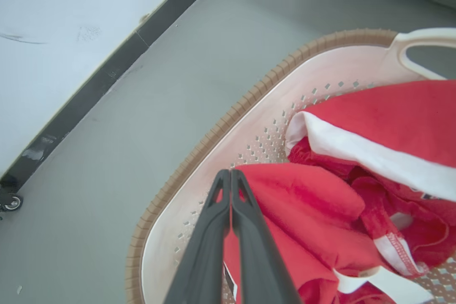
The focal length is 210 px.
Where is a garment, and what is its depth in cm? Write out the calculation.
Position in the image: (386, 189)
Edge pixels: (355, 92), (439, 263)
Apparent span = √((439 − 355)² + (263 − 92)²) = 191 px
Physical span ≈ 17.3 cm
Depth = focal length × physical span / apparent span = 210 × 17.3 / 191 = 19.0 cm
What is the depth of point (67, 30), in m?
0.376
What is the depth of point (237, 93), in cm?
38.2
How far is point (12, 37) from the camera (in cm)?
32.9
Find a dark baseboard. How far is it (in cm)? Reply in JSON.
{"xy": [140, 42], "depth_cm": 47.8}
